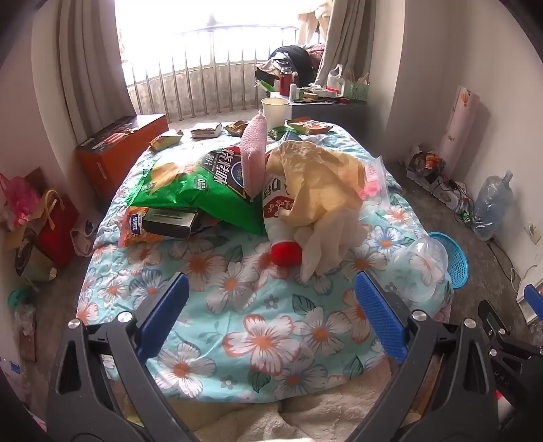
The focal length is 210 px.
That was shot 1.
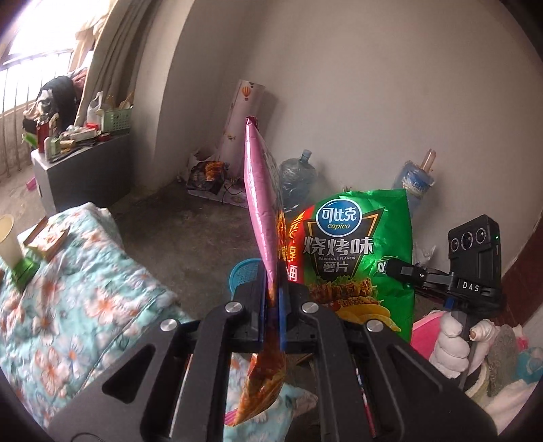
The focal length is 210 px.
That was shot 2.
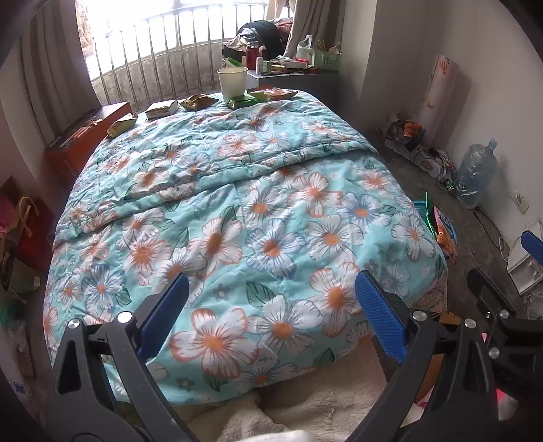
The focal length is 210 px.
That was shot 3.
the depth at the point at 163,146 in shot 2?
1.137 m
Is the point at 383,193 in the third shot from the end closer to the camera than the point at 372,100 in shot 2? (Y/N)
Y
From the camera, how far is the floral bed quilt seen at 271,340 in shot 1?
0.195 m
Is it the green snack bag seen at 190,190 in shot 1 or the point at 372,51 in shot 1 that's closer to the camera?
the green snack bag seen at 190,190 in shot 1
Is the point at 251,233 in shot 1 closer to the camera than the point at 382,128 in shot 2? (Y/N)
Y
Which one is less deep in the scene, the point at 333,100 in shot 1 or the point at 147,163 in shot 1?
the point at 147,163 in shot 1
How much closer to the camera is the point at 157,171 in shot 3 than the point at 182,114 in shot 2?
0.867 m
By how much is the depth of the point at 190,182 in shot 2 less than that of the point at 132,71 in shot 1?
0.207 m
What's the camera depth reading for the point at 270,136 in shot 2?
1.484 m
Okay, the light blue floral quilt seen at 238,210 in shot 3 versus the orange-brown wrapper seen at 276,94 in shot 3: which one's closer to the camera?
the light blue floral quilt
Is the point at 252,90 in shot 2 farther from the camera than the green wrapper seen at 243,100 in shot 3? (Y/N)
Y
